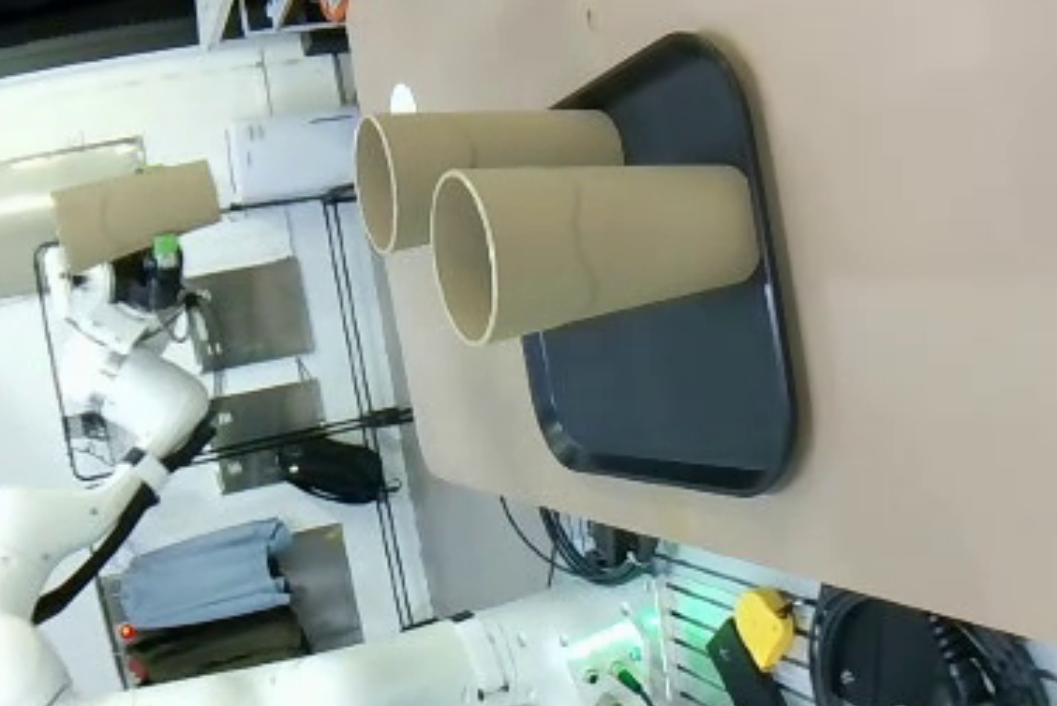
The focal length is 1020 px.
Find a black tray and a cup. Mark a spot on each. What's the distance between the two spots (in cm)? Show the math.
Black tray: at (670, 395), depth ≈ 64.8 cm
Cup: at (543, 248), depth ≈ 45.8 cm
Offset across the image ≈ 9.7 cm
Depth offset = 64.8 - 45.8 = 19.0 cm
Distance = sqrt(offset across the image^2 + depth offset^2) = sqrt(9.7^2 + 19.0^2) = 21.3 cm
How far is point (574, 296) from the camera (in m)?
0.479
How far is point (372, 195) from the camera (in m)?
0.630
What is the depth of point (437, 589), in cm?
456.5
